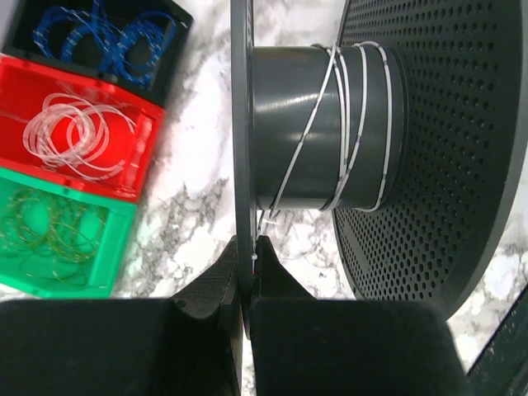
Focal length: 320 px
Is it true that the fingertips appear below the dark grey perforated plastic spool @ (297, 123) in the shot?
Yes.

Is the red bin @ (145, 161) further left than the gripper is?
Yes

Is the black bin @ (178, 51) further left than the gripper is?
Yes

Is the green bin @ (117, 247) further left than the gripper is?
Yes

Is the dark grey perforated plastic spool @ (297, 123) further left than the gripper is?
No

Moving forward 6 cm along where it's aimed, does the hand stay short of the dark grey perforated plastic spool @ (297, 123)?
No

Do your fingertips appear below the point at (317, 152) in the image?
Yes.

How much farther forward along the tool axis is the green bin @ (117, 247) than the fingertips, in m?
The green bin @ (117, 247): 0.12 m.

